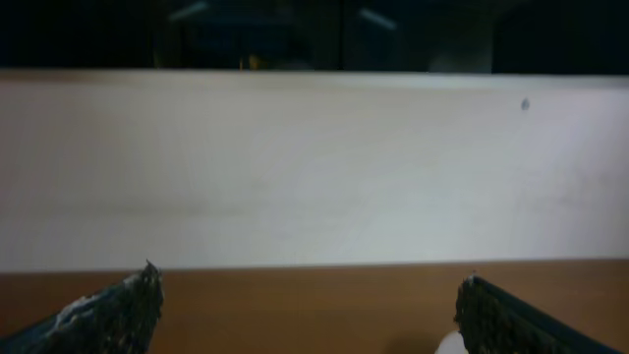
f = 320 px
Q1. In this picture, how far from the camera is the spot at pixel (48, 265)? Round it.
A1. 62 cm from the camera.

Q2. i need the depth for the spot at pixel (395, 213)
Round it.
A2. About 65 cm.

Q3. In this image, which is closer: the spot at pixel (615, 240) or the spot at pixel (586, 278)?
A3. The spot at pixel (586, 278) is closer to the camera.

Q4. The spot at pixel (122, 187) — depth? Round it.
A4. I'd say 60 cm.

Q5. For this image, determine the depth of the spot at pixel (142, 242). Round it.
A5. Roughly 62 cm.

